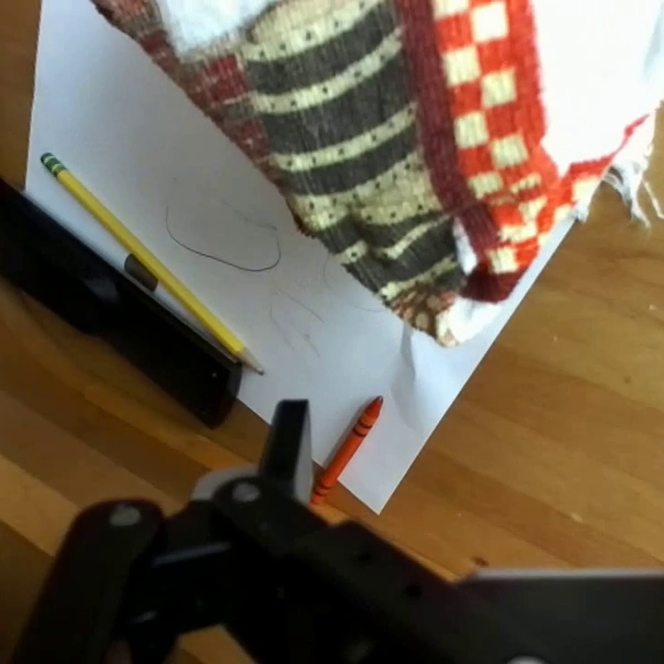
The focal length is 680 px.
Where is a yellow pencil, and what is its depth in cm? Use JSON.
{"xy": [152, 263], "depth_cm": 37.9}
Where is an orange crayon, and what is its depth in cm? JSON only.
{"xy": [349, 447], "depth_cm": 35.2}
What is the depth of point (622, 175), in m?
0.23
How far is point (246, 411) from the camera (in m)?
0.39
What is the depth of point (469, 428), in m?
0.32
